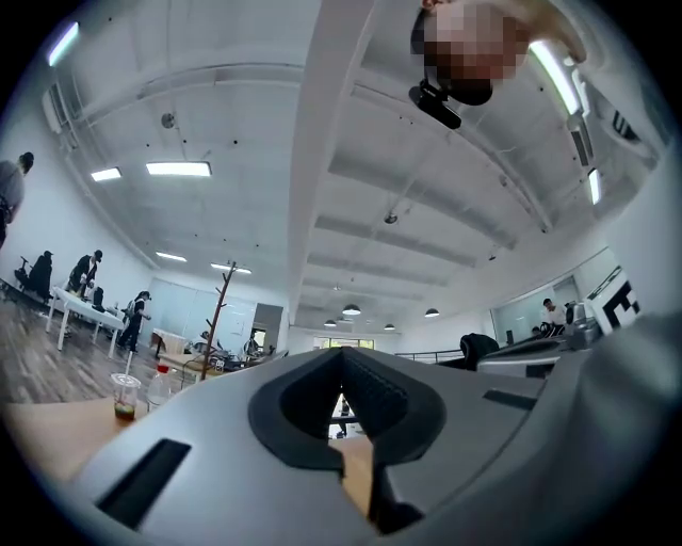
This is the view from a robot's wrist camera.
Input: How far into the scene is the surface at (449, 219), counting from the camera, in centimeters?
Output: It's 319.1 cm away.
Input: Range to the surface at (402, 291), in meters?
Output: Depth: 6.490 m.
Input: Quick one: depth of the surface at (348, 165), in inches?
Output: That's 92.5 in.
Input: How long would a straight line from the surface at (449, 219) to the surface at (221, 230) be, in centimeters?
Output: Estimated: 579.8 cm.
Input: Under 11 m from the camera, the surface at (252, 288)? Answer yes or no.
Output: Yes
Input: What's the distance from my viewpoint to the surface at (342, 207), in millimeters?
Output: Close to 3246 mm.
